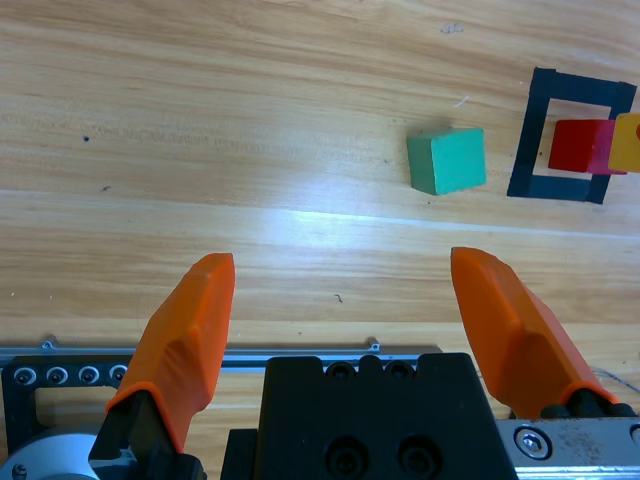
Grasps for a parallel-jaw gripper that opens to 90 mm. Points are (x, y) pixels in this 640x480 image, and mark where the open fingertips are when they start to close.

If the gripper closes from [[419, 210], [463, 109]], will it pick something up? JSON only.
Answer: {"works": true}

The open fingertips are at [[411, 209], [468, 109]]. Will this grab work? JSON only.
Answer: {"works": true}

